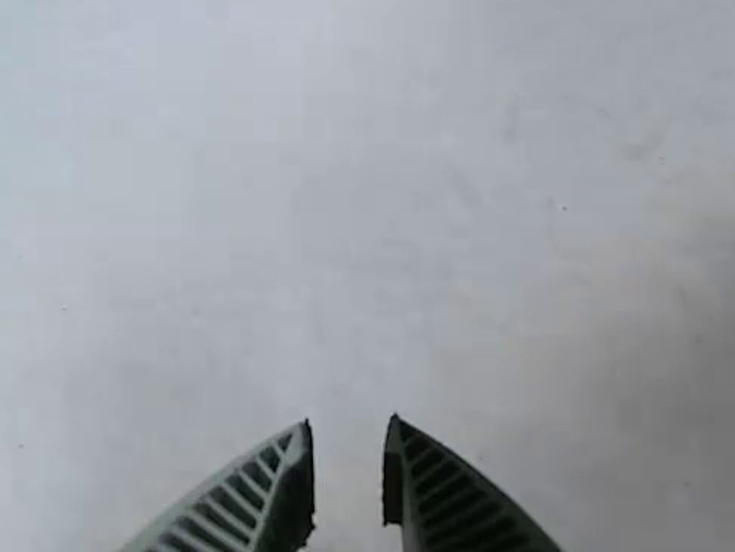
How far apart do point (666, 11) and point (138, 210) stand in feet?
0.59

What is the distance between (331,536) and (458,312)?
0.236 feet

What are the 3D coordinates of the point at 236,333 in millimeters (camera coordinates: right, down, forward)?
(-41, 18, 212)

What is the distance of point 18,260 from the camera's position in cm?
23.6

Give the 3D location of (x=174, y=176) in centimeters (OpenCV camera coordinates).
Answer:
(-6.6, -3.4, 23.5)

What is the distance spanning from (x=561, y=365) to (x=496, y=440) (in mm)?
27

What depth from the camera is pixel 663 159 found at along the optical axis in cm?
20.3

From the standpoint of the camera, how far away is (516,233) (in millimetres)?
204

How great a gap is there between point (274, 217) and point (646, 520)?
0.14 metres

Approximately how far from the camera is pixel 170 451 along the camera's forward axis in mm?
203

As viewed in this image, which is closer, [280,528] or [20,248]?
[280,528]

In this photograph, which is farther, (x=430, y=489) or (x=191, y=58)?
(x=191, y=58)

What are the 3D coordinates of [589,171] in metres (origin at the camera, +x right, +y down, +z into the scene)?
(0.065, -0.030, 0.206)

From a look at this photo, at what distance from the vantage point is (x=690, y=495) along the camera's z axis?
0.17 metres

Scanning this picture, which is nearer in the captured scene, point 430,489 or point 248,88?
point 430,489

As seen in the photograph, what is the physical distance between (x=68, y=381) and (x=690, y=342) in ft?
0.61

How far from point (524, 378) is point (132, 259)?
13.2 centimetres

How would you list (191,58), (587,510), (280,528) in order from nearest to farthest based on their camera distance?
(280,528) → (587,510) → (191,58)

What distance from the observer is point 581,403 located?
7.29 inches

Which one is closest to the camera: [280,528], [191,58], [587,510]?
[280,528]

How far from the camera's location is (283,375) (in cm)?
20.4

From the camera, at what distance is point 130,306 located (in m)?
0.22

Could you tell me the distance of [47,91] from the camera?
0.26 metres
